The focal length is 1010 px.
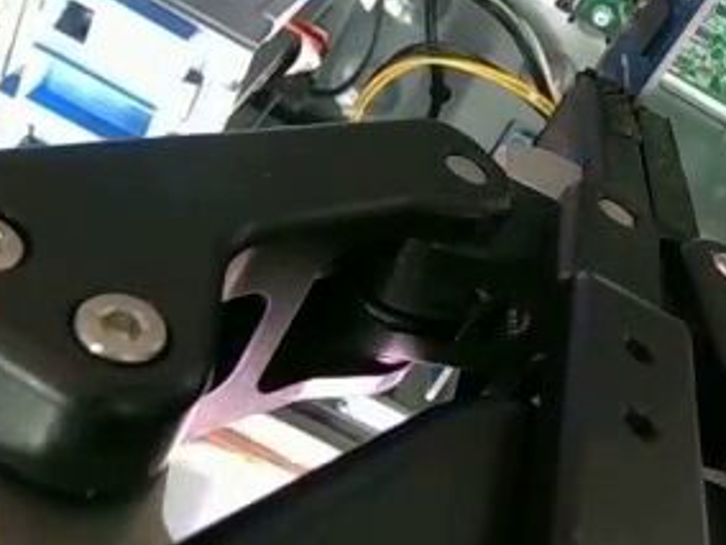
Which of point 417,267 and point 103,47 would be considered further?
point 103,47

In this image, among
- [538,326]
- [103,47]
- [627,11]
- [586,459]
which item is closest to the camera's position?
[586,459]

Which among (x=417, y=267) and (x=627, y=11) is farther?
(x=627, y=11)

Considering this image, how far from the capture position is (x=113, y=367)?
0.074m

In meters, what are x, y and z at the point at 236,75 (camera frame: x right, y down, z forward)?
(-0.034, -0.054, 0.282)

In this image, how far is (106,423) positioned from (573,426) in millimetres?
34

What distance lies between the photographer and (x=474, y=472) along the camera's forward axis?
81 millimetres

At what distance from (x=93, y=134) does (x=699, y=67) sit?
0.233 metres

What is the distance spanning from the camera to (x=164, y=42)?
27.2cm

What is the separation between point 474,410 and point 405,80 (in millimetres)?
364

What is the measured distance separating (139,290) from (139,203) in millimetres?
11

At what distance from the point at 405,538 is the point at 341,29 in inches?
14.78

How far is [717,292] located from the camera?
0.111m

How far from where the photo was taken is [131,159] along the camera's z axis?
0.093m

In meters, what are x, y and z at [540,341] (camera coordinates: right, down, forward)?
(0.017, 0.007, 0.096)

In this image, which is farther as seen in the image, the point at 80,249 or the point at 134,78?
the point at 134,78

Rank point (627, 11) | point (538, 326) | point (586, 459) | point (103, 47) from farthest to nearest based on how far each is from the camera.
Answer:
point (627, 11) > point (103, 47) > point (538, 326) > point (586, 459)

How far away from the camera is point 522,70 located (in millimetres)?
412

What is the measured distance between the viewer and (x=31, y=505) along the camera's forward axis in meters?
0.076

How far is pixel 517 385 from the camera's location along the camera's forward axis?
97 millimetres

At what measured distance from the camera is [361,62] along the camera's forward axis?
434mm

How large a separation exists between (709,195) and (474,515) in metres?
0.313

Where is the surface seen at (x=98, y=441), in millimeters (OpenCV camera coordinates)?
(-18, 11, 73)
